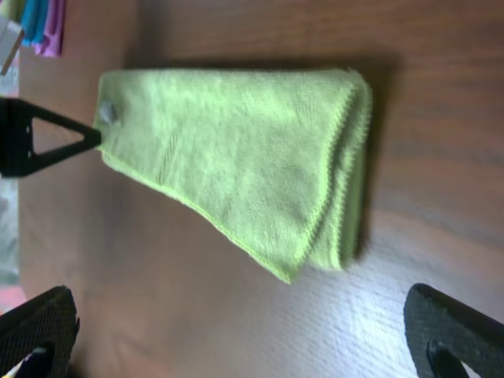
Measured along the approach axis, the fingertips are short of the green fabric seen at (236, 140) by 135 mm.
